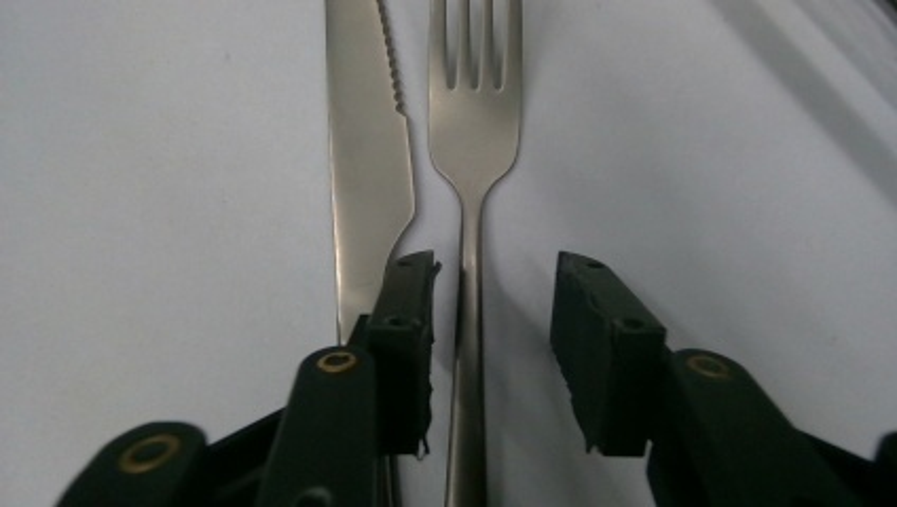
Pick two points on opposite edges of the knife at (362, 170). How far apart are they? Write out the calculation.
Actual size ≈ 2.0 cm
Edge pixels: (333, 172), (411, 168)
Size in pixels = √((411 - 333)² + (172 - 168)²) = 78 px
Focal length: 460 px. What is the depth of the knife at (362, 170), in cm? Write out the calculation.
Depth = focal length × actual size / size in pixels = 460 × 2.0 / 78 = 11.8 cm
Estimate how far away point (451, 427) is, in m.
0.11
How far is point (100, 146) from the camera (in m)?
0.13
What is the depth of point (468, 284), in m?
0.11
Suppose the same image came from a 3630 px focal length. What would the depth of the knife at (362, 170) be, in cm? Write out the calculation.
Depth = focal length × actual size / size in pixels = 3630 × 2.0 / 78 = 93.1 cm
